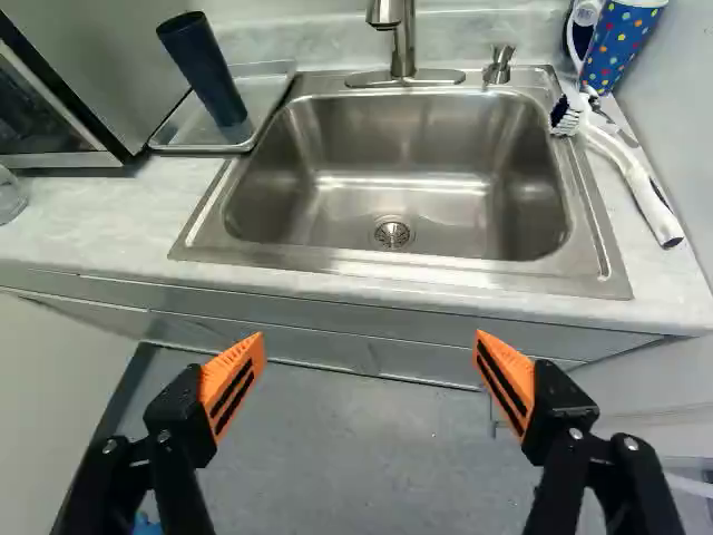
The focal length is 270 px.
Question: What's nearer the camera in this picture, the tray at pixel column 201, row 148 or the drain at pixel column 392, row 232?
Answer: the tray

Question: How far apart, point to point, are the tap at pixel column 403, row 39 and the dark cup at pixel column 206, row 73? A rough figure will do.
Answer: ~366 mm

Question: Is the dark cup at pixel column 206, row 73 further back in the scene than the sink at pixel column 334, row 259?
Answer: yes

